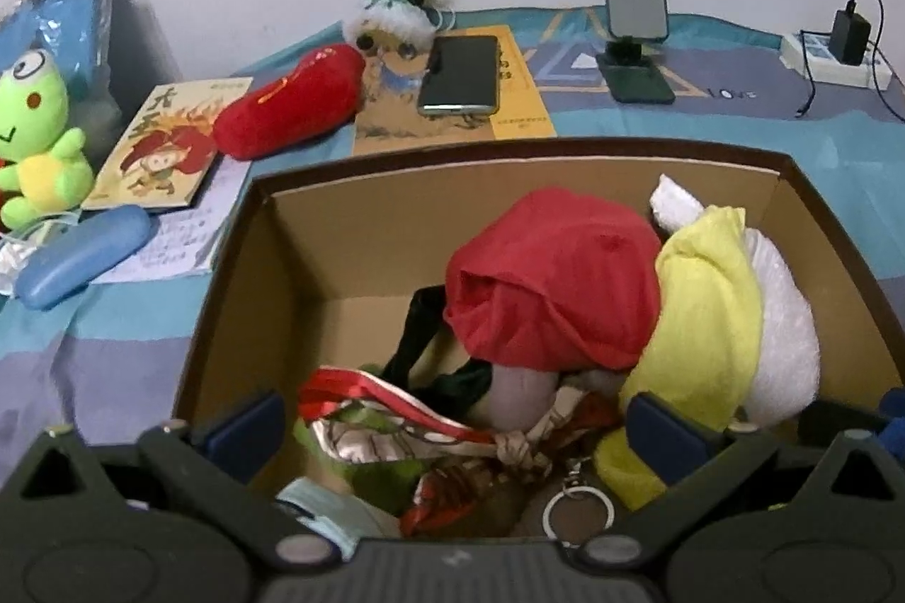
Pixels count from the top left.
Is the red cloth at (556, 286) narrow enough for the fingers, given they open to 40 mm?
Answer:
No.
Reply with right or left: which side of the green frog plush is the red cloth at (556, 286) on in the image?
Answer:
Right.
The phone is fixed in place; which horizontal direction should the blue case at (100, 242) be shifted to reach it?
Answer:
Right.
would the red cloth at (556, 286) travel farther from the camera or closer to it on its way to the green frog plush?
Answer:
Farther.
